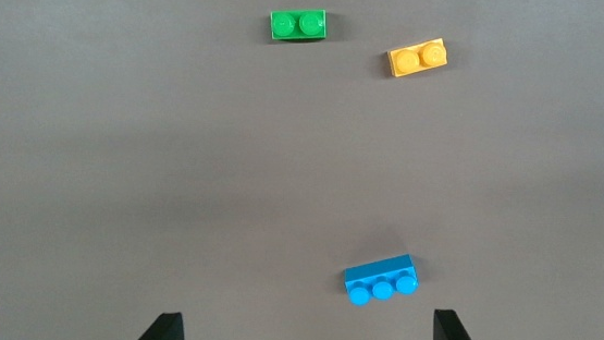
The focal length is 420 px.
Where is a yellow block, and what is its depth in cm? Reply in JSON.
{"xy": [413, 59], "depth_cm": 48.5}
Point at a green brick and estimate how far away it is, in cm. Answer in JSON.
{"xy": [292, 24], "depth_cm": 47.1}
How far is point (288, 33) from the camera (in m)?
0.472
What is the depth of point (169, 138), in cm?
55.0
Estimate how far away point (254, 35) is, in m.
0.520
